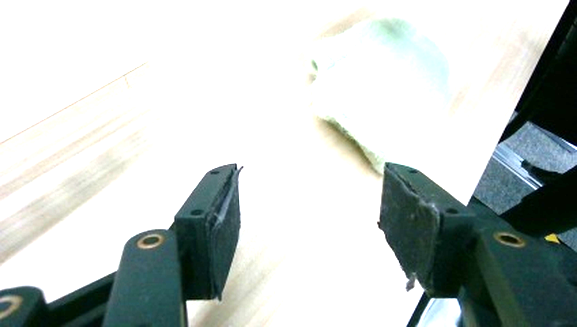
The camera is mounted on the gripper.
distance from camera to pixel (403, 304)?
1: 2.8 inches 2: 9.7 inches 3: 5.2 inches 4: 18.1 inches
3: 5.2 inches
